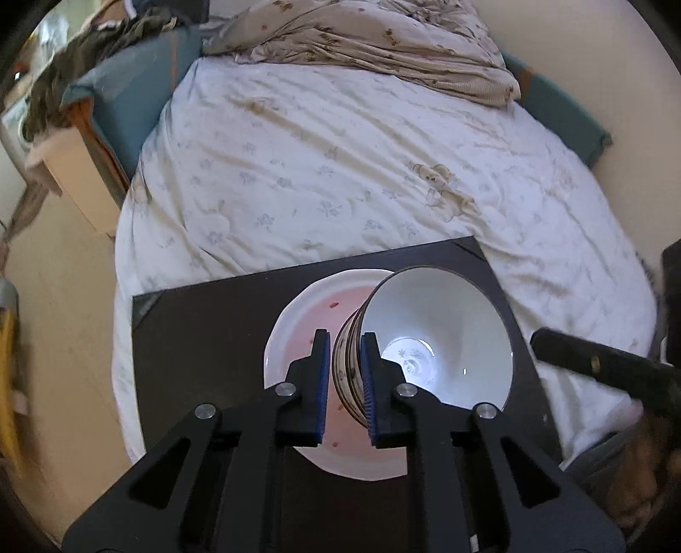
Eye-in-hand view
From the viewpoint of this shot, is pixel (x=193, y=158) under 0.5 m away? Reply YES or NO.

YES

For this image, is pixel (x=170, y=343) less than 0.5 m away from the camera? Reply YES or NO.

YES

whats closer to the camera pixel (x=412, y=150) or pixel (x=514, y=120)

pixel (x=412, y=150)

